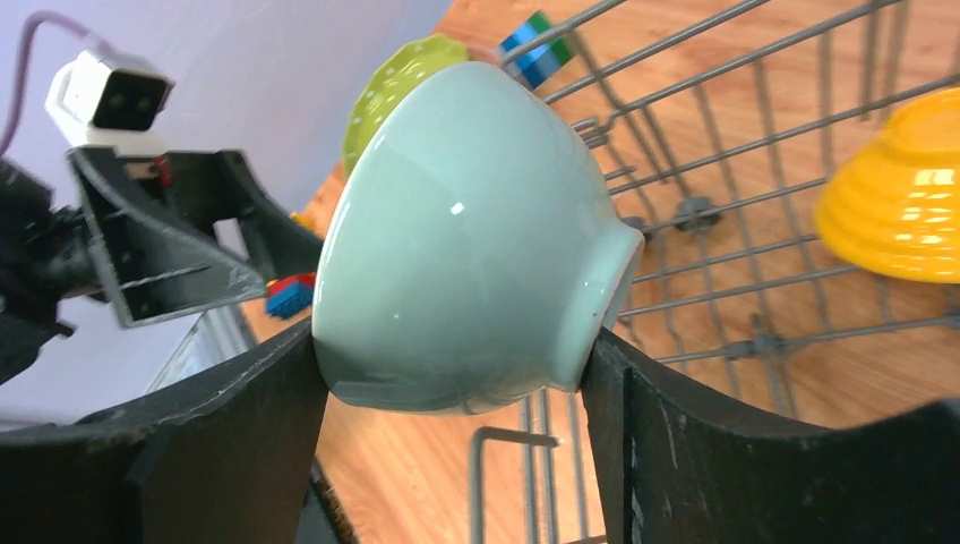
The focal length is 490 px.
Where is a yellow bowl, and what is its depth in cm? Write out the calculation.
Location: (888, 204)
Endpoints: (887, 121), (887, 275)
Size in the image = 275 - 121 = 154 px
Actual size ~ 7.8 cm
Distance from the camera = focal length * actual size / size in the image = 490 * 7.8 / 154 = 24.8 cm
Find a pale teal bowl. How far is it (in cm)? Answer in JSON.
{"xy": [481, 249], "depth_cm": 11.1}
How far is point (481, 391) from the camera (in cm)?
12.7
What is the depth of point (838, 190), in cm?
26.8
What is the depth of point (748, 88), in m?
0.408
